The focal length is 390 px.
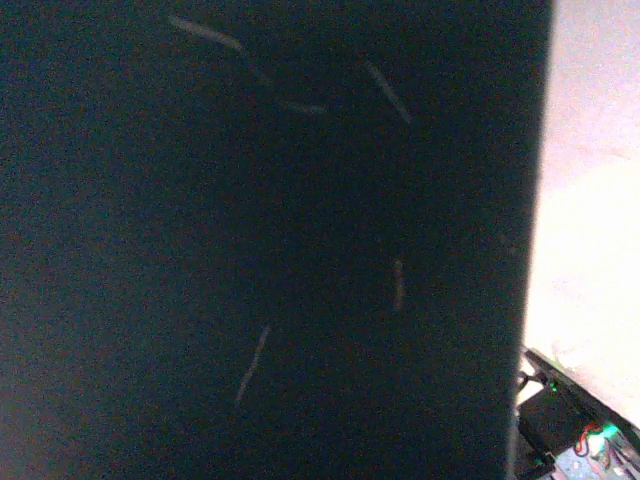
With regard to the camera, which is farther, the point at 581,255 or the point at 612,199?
the point at 581,255

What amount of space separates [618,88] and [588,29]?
0.064ft

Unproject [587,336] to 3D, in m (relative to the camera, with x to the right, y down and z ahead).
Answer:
(0.199, 0.071, 0.287)

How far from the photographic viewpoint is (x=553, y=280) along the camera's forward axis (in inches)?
10.67

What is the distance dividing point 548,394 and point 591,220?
1.220 feet

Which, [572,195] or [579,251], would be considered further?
[579,251]

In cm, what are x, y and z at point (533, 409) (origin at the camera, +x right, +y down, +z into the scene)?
(25.2, 19.9, 45.6)

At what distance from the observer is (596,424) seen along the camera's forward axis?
40.7cm

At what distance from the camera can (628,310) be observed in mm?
201

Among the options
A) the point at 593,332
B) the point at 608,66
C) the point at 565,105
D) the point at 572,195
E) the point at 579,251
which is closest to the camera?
the point at 608,66

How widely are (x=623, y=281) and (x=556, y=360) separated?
303 mm

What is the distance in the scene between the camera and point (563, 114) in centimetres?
14.2

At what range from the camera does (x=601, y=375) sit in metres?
0.325

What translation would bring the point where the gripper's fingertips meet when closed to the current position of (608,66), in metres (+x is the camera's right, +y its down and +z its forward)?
(0.081, -0.083, 0.017)

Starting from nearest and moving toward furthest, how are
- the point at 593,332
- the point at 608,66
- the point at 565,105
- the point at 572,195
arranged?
the point at 608,66 → the point at 565,105 → the point at 572,195 → the point at 593,332

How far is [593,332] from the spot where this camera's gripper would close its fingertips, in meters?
0.261

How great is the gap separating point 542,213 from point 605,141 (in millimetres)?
88

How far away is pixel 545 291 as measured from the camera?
30.3cm

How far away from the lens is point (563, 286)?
261 mm

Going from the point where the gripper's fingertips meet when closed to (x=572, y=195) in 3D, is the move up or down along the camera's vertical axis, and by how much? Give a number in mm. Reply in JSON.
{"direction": "up", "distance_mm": 54}

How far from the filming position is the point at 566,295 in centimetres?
26.7

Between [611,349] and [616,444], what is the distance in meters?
0.210

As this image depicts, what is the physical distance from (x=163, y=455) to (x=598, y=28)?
0.140m

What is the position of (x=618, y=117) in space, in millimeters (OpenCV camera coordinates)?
(93, -38, 120)

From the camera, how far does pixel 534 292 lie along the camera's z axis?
334 mm
